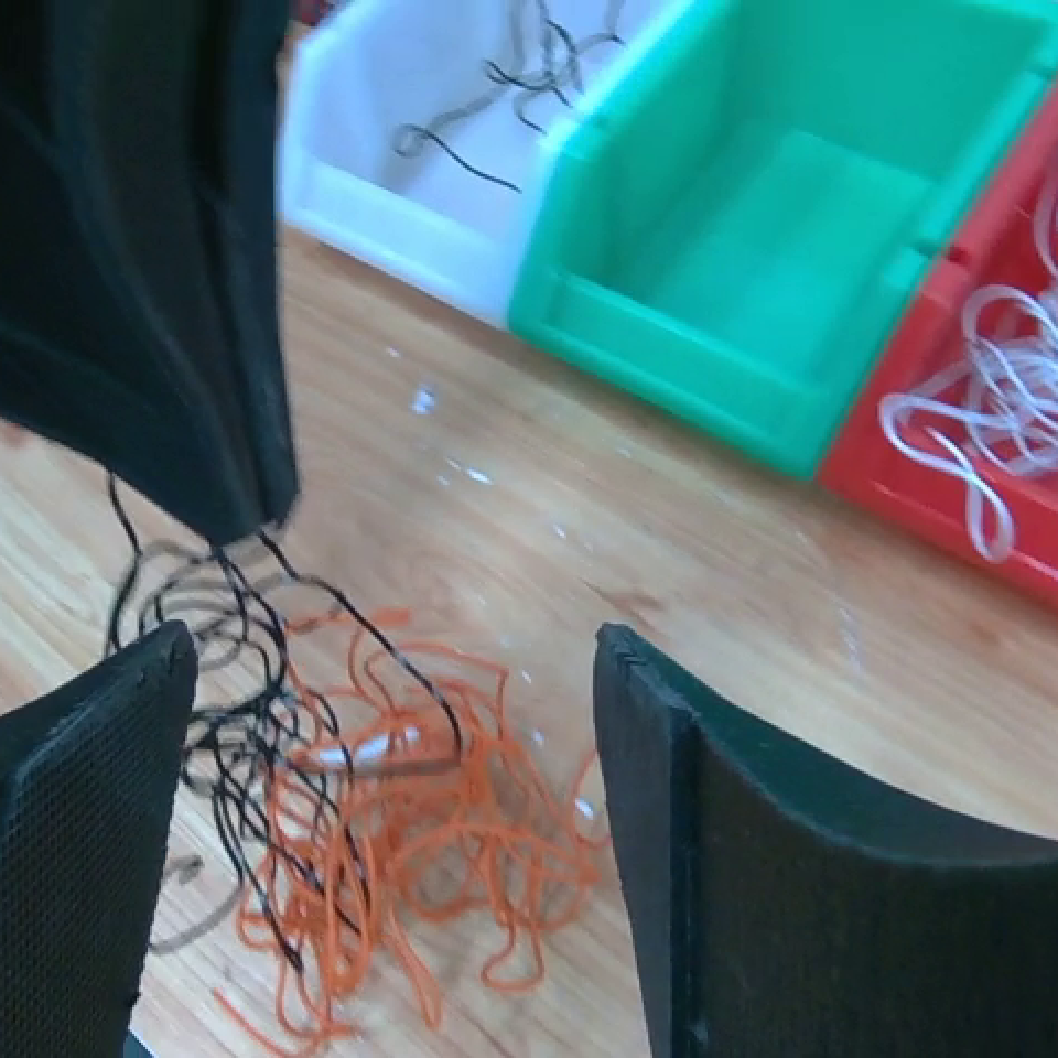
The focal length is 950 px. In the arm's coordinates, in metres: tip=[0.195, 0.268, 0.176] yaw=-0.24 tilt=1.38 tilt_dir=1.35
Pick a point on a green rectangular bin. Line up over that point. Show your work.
Green rectangular bin: pixel (776, 166)
Going straight down, the gripper lands at: (488, 850)
Error right in the picture: about 0.132 m
Error up in the picture: about 0.274 m
Picture right, in the arm's axes = (cos(yaw), sin(yaw)) = (cos(-0.24), sin(-0.24)) = (0.971, -0.238)
Picture up, in the arm's axes = (-sin(yaw), cos(yaw)) = (0.238, 0.971)
Move = error right * picture right + error up * picture up = 0.132 * (0.971, -0.238) + 0.274 * (0.238, 0.971) = (0.193, 0.235) m
New position = tip + move = (0.195, 0.268) + (0.193, 0.235) = (0.388, 0.503) m
Length of the move = sqrt(0.193^2 + 0.235^2) = 0.304 m
Lined up before the move (within 0.02 m)? 0.304 >= 0.02, so no
